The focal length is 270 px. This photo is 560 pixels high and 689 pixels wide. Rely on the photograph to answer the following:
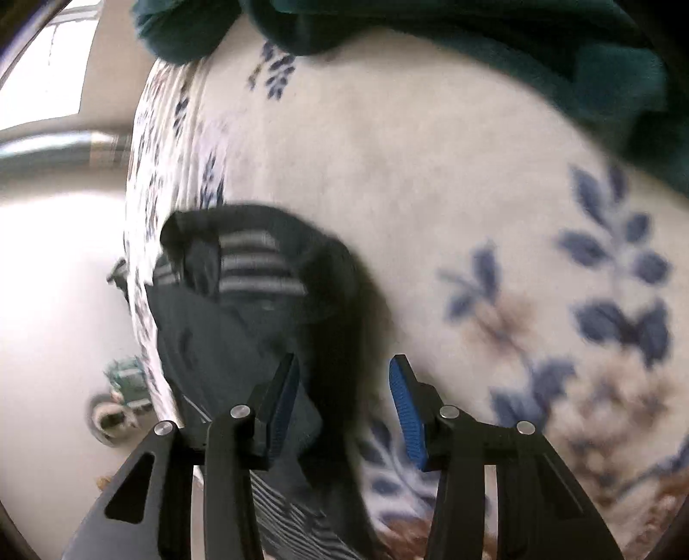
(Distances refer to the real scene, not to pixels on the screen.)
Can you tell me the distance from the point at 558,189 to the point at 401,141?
8.4 cm

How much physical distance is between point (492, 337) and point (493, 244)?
0.143 feet

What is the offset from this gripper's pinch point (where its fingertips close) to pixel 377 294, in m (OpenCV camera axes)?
(0.018, -0.033, 0.017)

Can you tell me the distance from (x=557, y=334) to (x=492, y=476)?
0.303 feet

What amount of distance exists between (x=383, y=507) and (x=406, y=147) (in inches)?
10.19

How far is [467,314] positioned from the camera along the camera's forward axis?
0.384ft

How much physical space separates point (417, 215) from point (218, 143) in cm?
24.5

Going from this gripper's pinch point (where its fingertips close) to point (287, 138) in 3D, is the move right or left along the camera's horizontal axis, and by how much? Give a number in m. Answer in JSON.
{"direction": "left", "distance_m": 0.043}

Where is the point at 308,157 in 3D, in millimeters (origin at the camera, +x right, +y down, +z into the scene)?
(-23, -89, 162)

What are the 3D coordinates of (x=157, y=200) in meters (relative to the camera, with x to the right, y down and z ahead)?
(-0.367, -0.174, 0.404)

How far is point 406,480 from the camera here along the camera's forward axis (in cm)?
14.6

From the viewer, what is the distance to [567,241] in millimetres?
83

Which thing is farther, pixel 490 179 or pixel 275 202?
pixel 275 202

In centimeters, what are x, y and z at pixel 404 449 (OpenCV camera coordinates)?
(4.0, 10.7, 14.7)

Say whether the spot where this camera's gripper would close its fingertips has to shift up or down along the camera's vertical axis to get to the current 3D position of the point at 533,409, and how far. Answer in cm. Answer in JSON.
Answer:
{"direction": "down", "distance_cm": 2.5}

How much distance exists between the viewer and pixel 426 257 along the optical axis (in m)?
0.127

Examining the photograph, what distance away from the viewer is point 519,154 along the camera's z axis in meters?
0.089

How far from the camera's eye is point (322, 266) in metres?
0.149

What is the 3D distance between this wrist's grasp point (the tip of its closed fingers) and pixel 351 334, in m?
0.030

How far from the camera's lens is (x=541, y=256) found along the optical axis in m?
0.092

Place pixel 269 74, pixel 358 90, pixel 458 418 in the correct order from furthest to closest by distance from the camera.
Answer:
1. pixel 269 74
2. pixel 358 90
3. pixel 458 418

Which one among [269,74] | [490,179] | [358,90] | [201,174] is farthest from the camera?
[201,174]

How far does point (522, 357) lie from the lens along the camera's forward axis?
0.331ft

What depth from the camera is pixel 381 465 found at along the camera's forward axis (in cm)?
15.8

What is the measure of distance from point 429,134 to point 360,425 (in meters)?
0.185

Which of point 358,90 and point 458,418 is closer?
point 458,418
